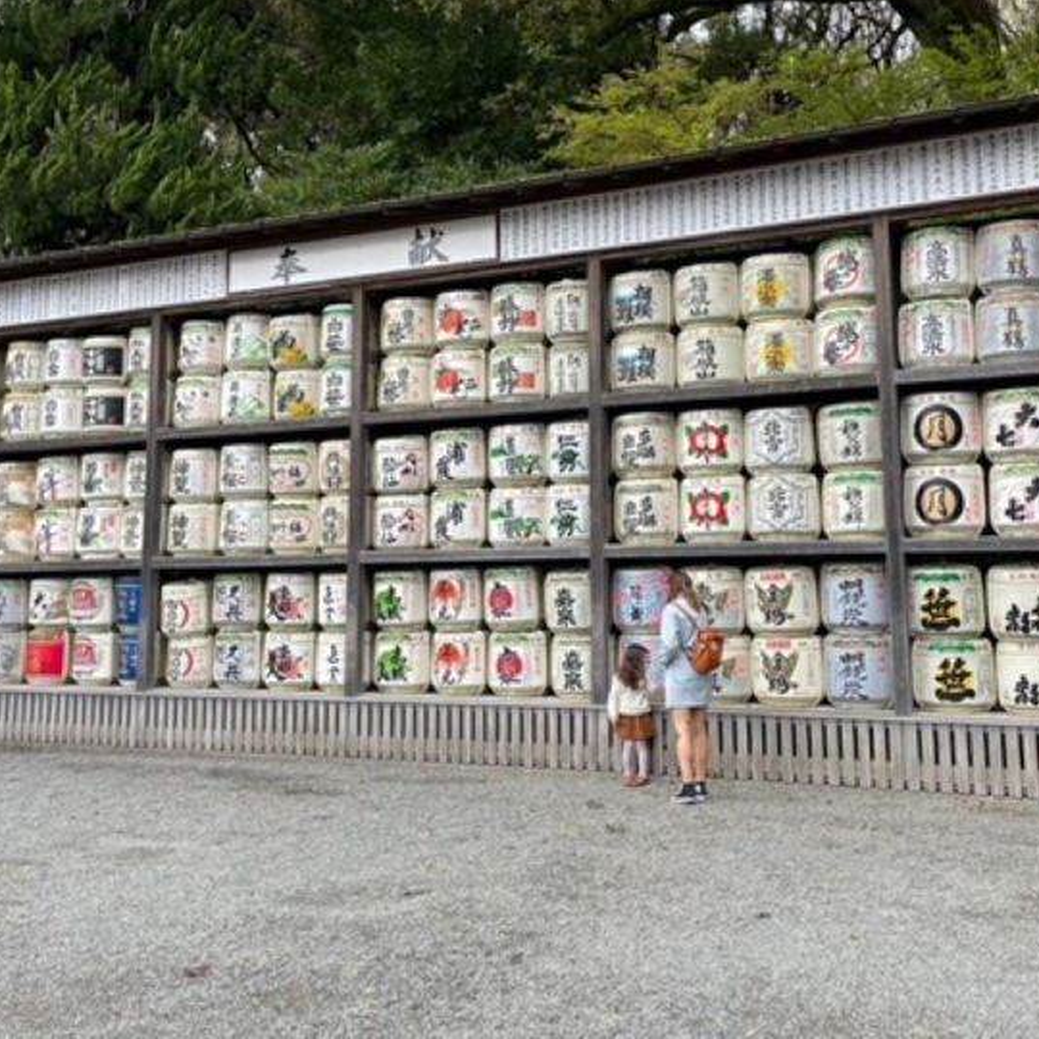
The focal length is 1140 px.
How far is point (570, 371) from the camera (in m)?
7.438
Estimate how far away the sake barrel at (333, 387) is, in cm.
804.7
